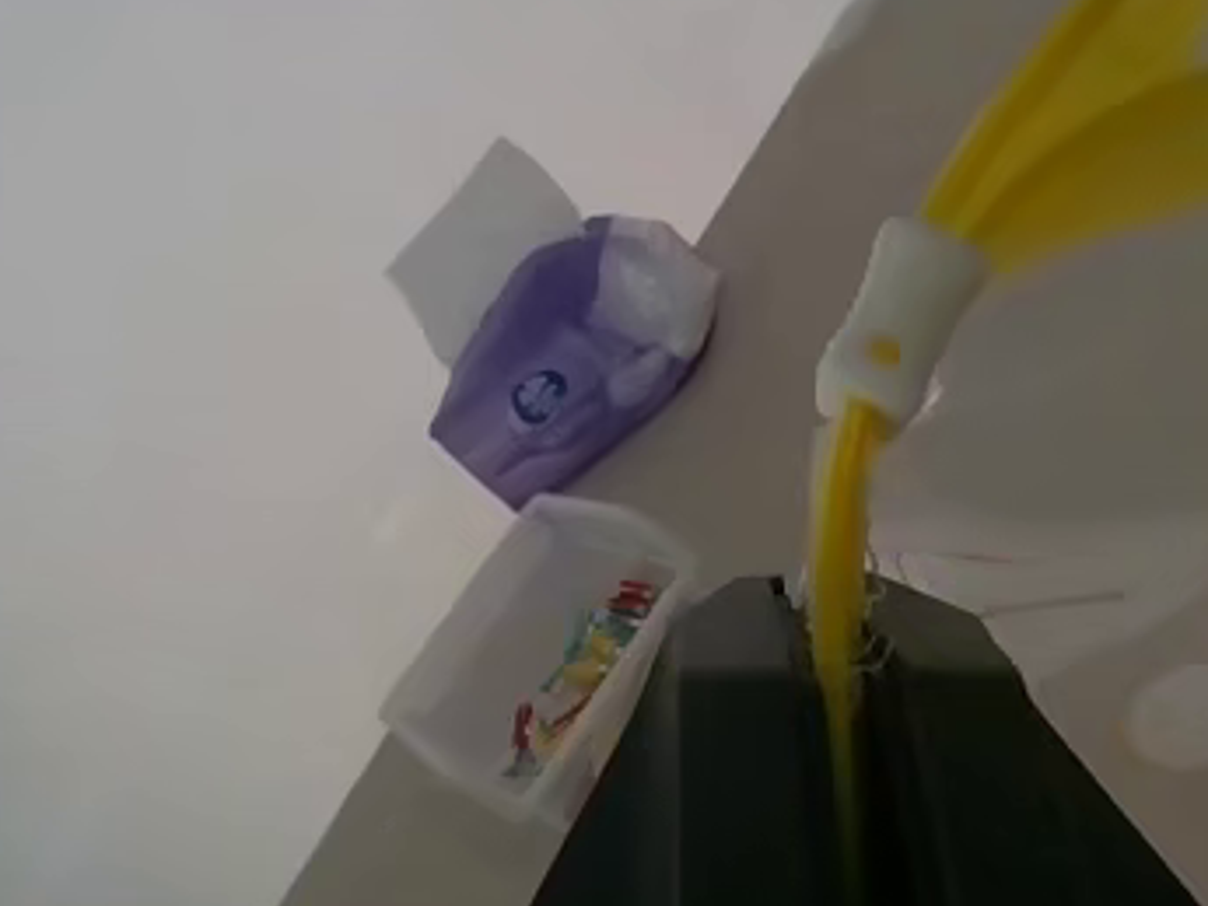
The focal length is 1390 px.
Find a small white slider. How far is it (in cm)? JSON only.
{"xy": [922, 285], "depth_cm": 8.1}
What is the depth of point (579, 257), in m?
0.625
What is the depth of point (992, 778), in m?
0.069
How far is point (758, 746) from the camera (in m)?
0.070
